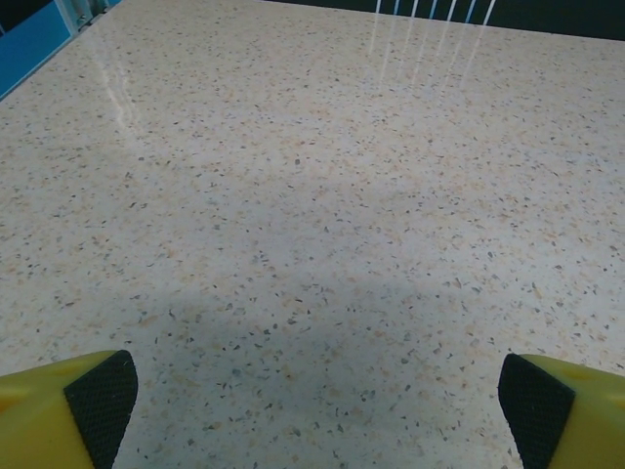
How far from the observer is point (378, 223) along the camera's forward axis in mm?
216

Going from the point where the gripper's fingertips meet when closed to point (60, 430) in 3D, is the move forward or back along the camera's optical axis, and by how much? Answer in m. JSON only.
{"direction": "back", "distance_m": 0.026}

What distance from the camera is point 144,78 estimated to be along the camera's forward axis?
298 millimetres

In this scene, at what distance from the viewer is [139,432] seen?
14.5 centimetres

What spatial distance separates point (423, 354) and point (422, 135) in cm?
16.0

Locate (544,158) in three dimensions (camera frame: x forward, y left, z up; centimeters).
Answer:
(25.8, -15.9, 5.1)

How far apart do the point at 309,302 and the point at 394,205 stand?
0.268 feet

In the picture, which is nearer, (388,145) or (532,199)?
(532,199)

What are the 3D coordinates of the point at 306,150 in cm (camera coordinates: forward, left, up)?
(25.2, 0.4, 5.5)

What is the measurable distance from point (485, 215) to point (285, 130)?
14.1 cm

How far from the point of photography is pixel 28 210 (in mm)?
210

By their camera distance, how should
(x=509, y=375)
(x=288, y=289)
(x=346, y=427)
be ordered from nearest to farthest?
(x=509, y=375) < (x=346, y=427) < (x=288, y=289)

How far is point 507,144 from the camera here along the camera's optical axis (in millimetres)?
266

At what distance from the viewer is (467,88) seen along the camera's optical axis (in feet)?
1.014

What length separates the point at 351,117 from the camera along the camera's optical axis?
277 millimetres

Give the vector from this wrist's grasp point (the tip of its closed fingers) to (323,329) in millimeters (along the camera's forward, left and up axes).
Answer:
(82, -4, -10)

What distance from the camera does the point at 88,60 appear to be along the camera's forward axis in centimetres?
31.2

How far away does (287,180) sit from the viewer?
0.767 ft

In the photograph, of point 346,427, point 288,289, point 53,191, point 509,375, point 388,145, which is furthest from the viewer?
point 388,145

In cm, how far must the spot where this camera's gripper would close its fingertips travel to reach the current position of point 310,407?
7.0

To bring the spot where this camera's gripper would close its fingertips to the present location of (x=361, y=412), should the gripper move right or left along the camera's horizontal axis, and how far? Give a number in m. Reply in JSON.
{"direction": "right", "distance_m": 0.019}

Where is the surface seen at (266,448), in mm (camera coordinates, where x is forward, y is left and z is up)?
(144, 18, -82)

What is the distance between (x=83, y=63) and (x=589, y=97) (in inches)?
16.43

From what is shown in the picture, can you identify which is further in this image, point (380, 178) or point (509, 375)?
point (380, 178)

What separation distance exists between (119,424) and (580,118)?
0.350 m

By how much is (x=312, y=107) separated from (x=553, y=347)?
0.698 ft

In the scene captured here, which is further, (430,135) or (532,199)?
(430,135)
